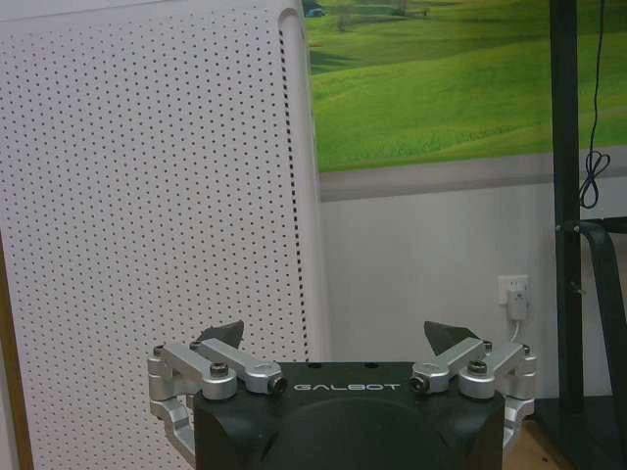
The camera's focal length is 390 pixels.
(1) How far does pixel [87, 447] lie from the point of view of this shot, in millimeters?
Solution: 690 millimeters
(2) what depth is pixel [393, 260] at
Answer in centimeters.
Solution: 113.0 centimeters
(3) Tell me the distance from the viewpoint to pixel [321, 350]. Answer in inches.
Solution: 25.8 inches
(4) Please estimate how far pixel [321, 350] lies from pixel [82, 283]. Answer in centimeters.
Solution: 42.4 centimeters
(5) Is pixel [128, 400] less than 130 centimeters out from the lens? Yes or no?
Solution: Yes
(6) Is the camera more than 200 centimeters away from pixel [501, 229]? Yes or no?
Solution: No
